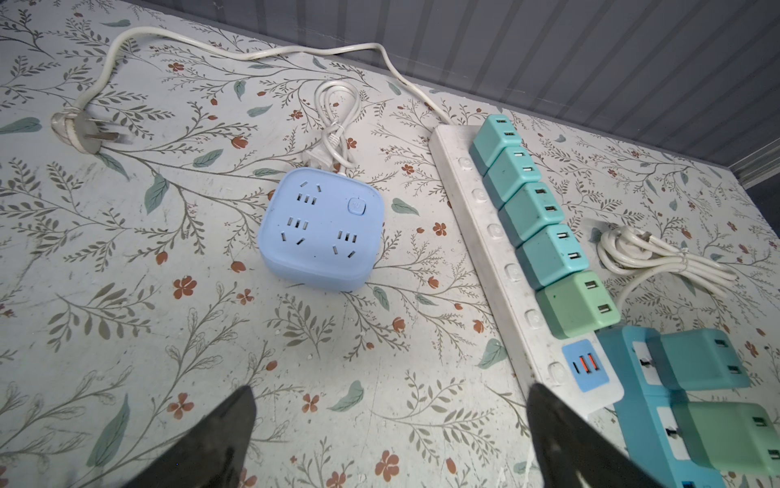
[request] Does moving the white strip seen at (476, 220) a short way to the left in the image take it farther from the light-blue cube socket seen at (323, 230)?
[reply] no
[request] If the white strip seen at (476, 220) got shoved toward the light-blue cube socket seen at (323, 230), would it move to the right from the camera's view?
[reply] no
